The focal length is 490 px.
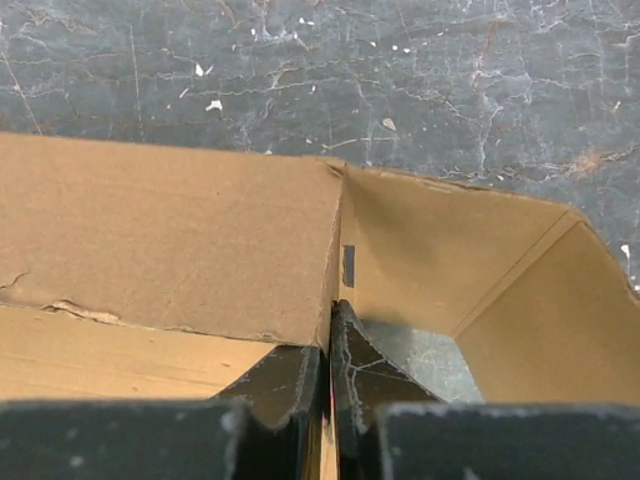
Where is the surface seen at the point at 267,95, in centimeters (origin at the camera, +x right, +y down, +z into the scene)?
(-3.3, -9.1, 31.1)

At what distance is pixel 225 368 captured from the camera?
1.027 ft

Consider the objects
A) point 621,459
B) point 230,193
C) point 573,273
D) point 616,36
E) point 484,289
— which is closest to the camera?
point 621,459

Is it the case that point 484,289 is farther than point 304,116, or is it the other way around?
point 304,116

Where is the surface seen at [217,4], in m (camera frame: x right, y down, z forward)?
(-0.065, -0.150, 0.315)

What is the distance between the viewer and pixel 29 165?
0.137 m

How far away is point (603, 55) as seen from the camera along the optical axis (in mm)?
285

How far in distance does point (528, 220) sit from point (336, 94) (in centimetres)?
18.3

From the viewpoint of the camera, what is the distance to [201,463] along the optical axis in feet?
0.104

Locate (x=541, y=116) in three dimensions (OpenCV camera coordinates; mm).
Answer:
(133, -74, 289)

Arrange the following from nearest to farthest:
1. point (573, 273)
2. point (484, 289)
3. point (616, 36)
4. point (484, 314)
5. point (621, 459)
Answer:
point (621, 459), point (573, 273), point (484, 289), point (484, 314), point (616, 36)

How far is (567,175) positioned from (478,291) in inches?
4.77

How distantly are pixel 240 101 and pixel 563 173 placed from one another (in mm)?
203

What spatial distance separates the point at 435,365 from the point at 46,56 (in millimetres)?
324

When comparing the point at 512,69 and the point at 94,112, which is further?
the point at 94,112

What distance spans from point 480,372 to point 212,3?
27.8 centimetres

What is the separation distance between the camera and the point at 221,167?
13.8 cm

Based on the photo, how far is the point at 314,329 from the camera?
0.107 meters

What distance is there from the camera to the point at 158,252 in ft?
0.391

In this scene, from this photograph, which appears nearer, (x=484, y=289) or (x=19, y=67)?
(x=484, y=289)

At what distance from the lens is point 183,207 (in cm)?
12.9

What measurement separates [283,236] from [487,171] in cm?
20.7

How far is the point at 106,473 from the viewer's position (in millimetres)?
31
